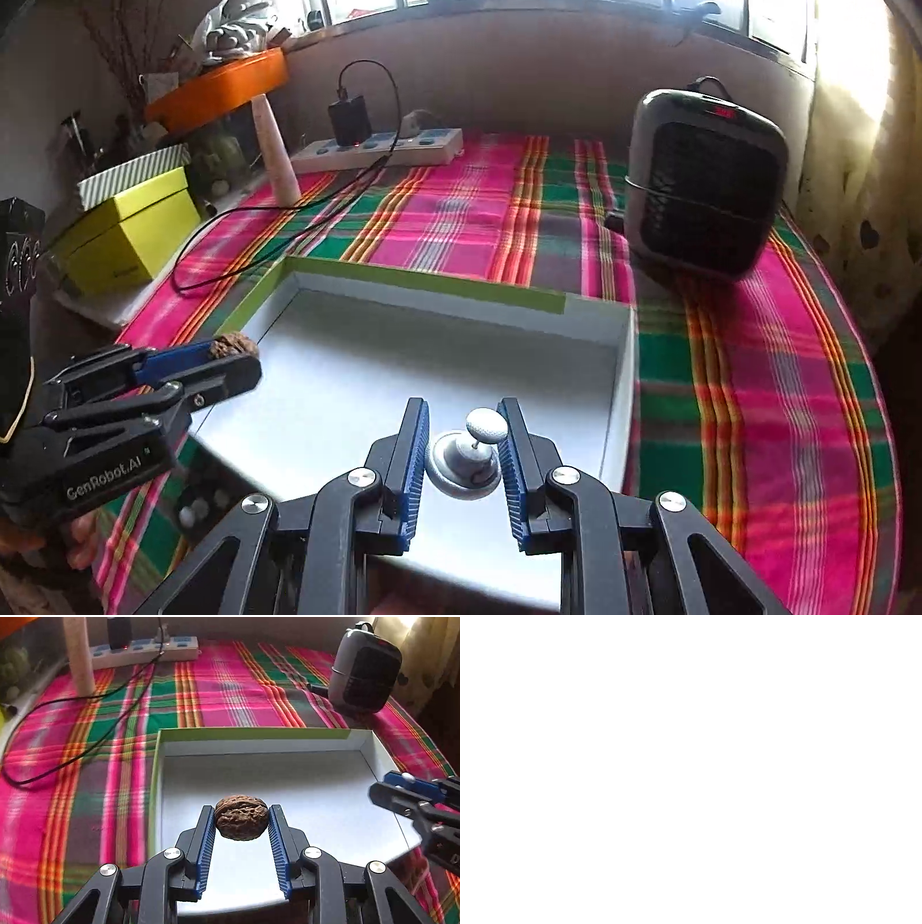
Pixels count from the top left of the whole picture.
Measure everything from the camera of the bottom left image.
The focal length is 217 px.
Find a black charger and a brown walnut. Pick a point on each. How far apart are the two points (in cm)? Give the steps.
Black charger: at (119, 630), depth ~ 30.0 cm
Brown walnut: at (241, 817), depth ~ 10.8 cm
Offset in the image plane ~ 34.1 cm
Depth offset = 30.0 - 10.8 = 19.2 cm
Total distance = sqrt(offset in the image plane**2 + depth offset**2) = sqrt(34.1**2 + 19.2**2) = 39.1 cm
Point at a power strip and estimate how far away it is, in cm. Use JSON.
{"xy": [146, 652], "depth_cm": 32.5}
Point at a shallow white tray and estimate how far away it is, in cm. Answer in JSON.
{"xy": [263, 747], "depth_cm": 21.6}
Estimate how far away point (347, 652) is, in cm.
25.6
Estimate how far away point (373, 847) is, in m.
0.166
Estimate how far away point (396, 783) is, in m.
0.148
